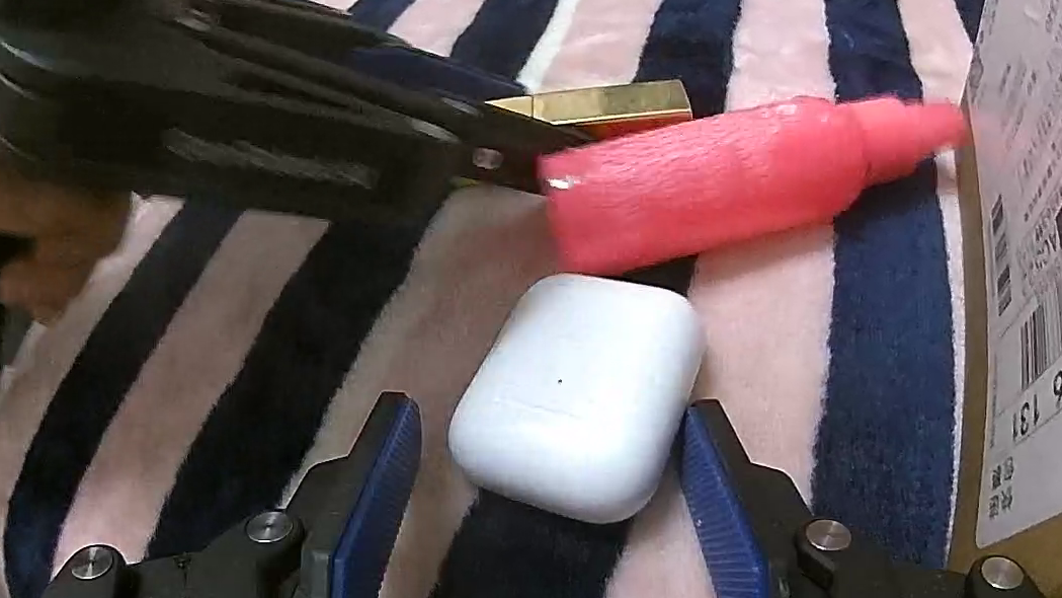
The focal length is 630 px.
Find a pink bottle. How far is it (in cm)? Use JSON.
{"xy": [640, 200], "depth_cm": 13.6}
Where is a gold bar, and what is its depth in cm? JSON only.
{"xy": [623, 108], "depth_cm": 16.4}
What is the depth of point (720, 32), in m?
0.21
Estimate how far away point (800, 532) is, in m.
0.07
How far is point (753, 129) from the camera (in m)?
0.14
